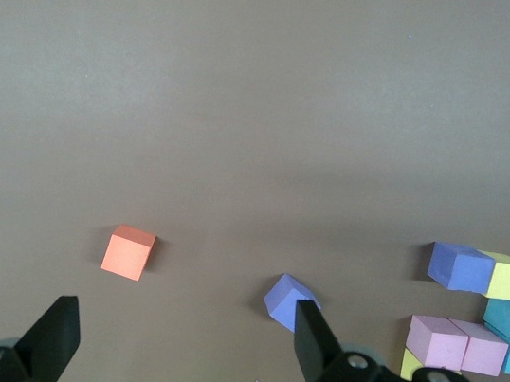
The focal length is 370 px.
Q: Are the gripper fingertips closer than 550mm to the orange cube?
A: yes
